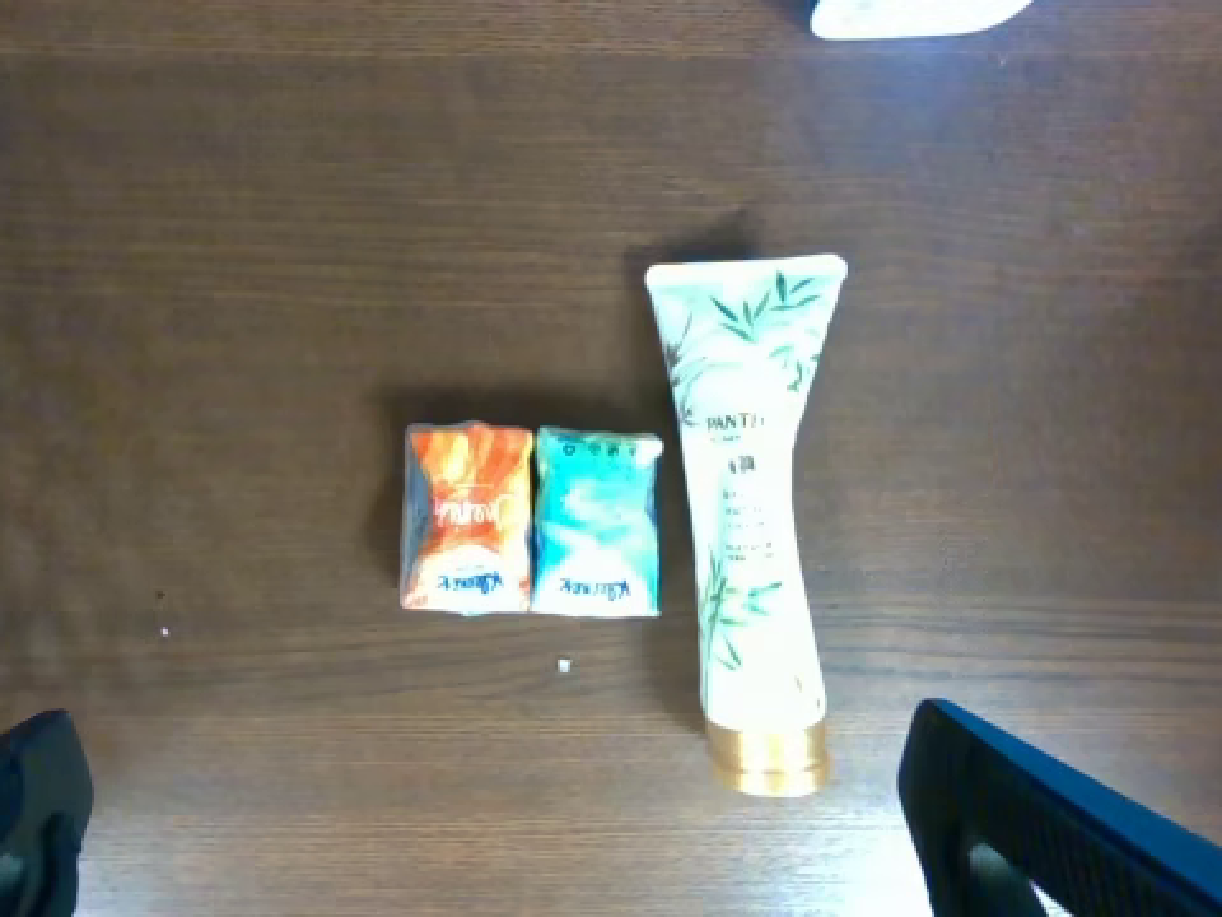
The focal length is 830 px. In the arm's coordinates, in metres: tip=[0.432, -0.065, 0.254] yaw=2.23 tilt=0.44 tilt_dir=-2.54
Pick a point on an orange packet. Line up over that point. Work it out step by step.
Orange packet: at (467, 487)
Spot straight below the gripper: (482, 534)
Offset right in the image ~ -0.007 m
Offset up in the image ~ 0.019 m
Image right, in the arm's axes = (cos(yaw), sin(yaw)) = (cos(2.23), sin(2.23)) = (-0.612, 0.790)
Image up, in the arm's axes = (-sin(yaw), cos(yaw)) = (-0.790, -0.612)
Move = offset right * image right + offset up * image up = -0.007 * (-0.612, 0.790) + 0.019 * (-0.790, -0.612) = (-0.011, -0.017) m
New position = tip + move = (0.432, -0.065) + (-0.011, -0.017) = (0.421, -0.082) m
Distance to move = sqrt((-0.011)**2 + (-0.017)**2) = 0.02025 m
Lined up to begin with (within 0.02 m)? 0.02025 >= 0.02, so no
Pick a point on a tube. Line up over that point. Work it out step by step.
Tube: at (744, 309)
Spot straight below the gripper: (482, 534)
Offset right in the image ~ 0.101 m
Offset up in the image ~ 0.090 m
Image right, in the arm's axes = (cos(yaw), sin(yaw)) = (cos(2.23), sin(2.23)) = (-0.612, 0.790)
Image up, in the arm's axes = (-sin(yaw), cos(yaw)) = (-0.790, -0.612)
Move = offset right * image right + offset up * image up = 0.101 * (-0.612, 0.790) + 0.090 * (-0.790, -0.612) = (-0.133, 0.025) m
New position = tip + move = (0.432, -0.065) + (-0.133, 0.025) = (0.299, -0.040) m
Distance to move = sqrt((-0.133)**2 + 0.025**2) = 0.135 m
Lined up to begin with (within 0.02 m)? 0.135 >= 0.02, so no
